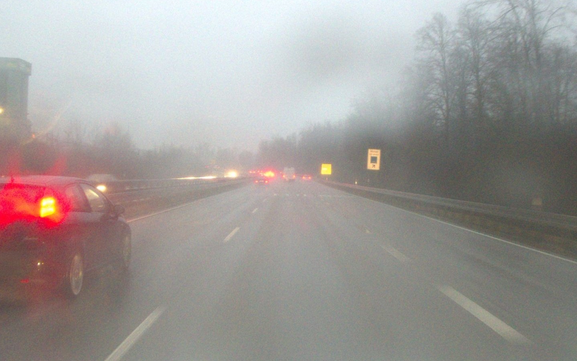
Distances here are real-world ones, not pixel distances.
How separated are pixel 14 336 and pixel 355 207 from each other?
56564 mm

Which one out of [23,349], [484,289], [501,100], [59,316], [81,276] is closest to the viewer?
[23,349]

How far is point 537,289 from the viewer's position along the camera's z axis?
365 inches

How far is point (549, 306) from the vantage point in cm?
791

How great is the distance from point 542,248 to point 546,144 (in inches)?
496

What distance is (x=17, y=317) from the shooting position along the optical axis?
6158 mm

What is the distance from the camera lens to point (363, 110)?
61524 mm

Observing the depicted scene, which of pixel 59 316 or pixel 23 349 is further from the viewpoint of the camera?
pixel 59 316

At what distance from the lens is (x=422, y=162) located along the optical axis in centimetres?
6095

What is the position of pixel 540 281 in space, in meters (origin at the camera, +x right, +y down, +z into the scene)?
(3.92, 1.50, 9.98)

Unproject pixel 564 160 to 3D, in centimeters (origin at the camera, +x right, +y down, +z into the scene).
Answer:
(1013, -70, 2352)

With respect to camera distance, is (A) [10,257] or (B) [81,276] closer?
(A) [10,257]

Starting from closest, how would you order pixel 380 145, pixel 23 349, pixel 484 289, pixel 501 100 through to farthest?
pixel 23 349 → pixel 484 289 → pixel 501 100 → pixel 380 145

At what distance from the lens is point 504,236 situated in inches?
703

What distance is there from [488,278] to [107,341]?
6120 millimetres

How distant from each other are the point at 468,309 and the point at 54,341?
450 cm

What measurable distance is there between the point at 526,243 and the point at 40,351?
1296 cm

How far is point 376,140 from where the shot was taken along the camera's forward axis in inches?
2425

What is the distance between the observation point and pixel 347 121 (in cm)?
6171

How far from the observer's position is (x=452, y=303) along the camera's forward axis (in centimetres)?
813

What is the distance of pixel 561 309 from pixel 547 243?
7.70m

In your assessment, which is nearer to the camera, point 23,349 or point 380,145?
point 23,349

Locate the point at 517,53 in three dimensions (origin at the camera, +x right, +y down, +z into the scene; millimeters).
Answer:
(11141, -5885, 31207)
